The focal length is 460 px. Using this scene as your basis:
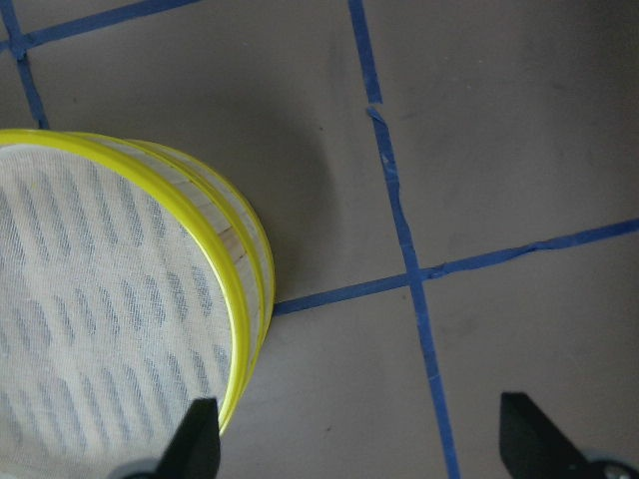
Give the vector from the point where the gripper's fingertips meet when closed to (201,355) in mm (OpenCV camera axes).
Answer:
(-83, 11, 116)

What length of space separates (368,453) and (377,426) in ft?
0.084

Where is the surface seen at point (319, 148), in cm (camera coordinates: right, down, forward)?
(-0.2, -6.7, 34.1)

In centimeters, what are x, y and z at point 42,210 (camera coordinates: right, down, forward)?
(-15.4, -1.6, 25.6)

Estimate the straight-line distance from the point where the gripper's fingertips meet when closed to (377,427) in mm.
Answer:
242

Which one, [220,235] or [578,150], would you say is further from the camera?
[578,150]

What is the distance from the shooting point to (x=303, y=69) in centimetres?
33.2

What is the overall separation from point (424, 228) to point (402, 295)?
0.181 feet

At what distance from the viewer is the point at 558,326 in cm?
36.2

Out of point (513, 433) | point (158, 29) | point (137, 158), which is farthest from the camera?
point (158, 29)

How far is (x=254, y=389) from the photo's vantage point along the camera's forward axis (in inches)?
14.78

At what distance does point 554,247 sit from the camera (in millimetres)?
352

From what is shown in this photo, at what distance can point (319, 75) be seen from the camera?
33.3 cm

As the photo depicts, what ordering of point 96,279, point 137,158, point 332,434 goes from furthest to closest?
1. point 332,434
2. point 96,279
3. point 137,158

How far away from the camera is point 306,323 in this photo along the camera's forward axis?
0.365m

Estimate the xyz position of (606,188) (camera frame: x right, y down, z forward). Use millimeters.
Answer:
(211, -38, 343)

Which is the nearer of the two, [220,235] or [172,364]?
[220,235]

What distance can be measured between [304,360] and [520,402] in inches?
9.84

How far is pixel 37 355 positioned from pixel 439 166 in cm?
29.3

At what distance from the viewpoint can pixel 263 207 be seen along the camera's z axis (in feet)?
1.145

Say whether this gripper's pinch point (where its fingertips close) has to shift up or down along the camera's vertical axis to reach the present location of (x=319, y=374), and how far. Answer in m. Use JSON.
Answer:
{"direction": "down", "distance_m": 0.051}

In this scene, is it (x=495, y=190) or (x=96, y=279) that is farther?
(x=495, y=190)

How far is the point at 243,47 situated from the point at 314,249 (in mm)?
155

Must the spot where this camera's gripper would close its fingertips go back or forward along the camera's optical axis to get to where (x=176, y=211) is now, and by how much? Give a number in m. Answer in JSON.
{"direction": "forward", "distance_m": 0.063}

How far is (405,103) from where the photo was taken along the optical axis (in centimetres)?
33.5

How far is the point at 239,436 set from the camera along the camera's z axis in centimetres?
38.3

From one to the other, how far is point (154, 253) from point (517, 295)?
10.48 inches
